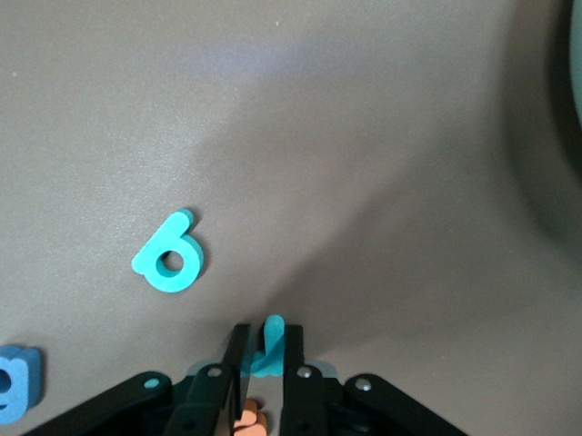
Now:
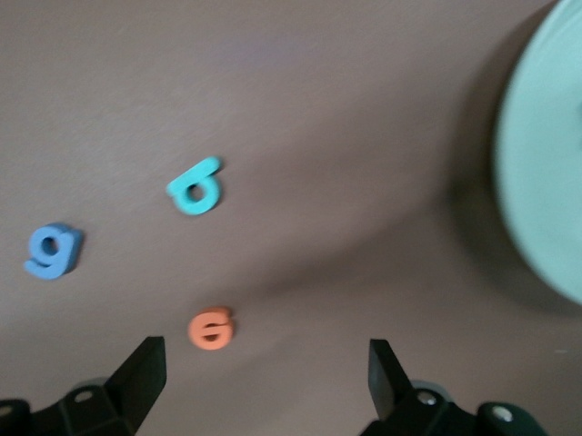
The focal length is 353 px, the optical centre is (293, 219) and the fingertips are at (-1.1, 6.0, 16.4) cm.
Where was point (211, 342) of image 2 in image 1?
out of view
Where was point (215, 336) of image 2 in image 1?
out of view
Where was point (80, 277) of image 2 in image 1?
[51, 407]
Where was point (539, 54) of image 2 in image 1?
out of view
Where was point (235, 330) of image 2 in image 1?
[269, 427]
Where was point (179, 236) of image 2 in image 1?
[167, 322]
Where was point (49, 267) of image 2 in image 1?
[6, 408]
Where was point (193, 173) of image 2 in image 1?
[161, 237]
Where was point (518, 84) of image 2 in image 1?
out of view
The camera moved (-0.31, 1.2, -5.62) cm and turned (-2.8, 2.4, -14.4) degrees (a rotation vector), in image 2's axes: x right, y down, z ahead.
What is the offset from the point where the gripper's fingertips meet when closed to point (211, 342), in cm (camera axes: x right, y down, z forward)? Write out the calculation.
Match in image 1: out of view, so can't triangulate
Depth by eye ≈ 21.8 cm
Right of the camera = (x - centre x) · depth / focal length = (211 - 293) · 21.8 / 353 = -5.1 cm
Down from the camera = (y - centre y) · depth / focal length = (342 - 219) · 21.8 / 353 = 7.6 cm
Offset = (right, down, depth) - fingertips = (-5.1, 7.6, 21.8) - (-1.1, 6.0, 16.4) = (-4.0, 1.6, 5.4) cm
Would the fingertips close on that exact spot? no
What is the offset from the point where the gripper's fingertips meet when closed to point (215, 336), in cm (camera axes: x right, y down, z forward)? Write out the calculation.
Match in image 1: out of view, so can't triangulate
Depth by eye ≈ 22.1 cm
Right of the camera = (x - centre x) · depth / focal length = (215 - 293) · 22.1 / 353 = -4.9 cm
Down from the camera = (y - centre y) · depth / focal length = (336 - 219) · 22.1 / 353 = 7.3 cm
Offset = (right, down, depth) - fingertips = (-4.9, 7.3, 22.1) - (-1.1, 6.0, 16.4) = (-3.8, 1.3, 5.7) cm
Would the fingertips close on that exact spot? no
